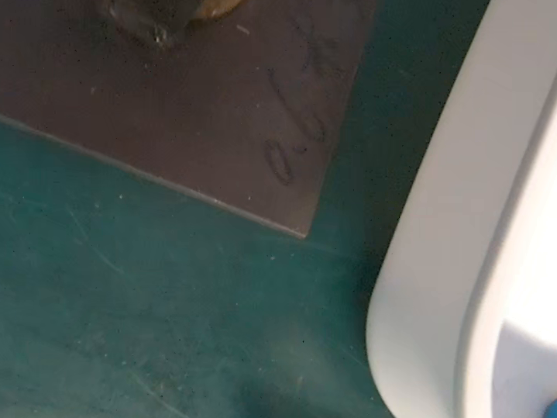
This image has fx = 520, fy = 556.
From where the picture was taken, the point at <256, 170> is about eighteen centimetres away.
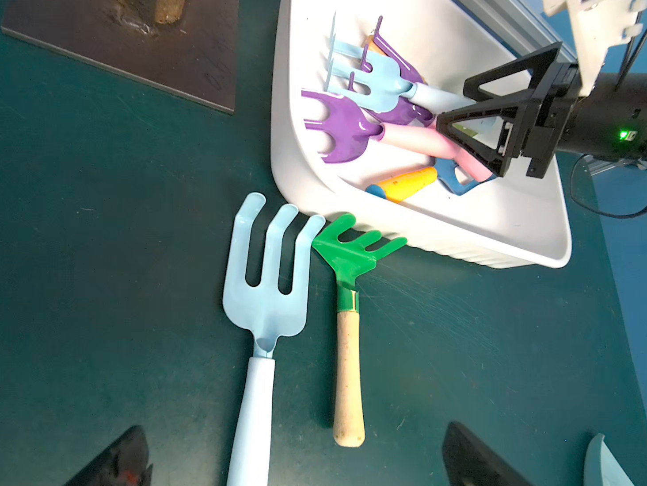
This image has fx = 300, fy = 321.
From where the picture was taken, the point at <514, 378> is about thirty-six centimetres away.
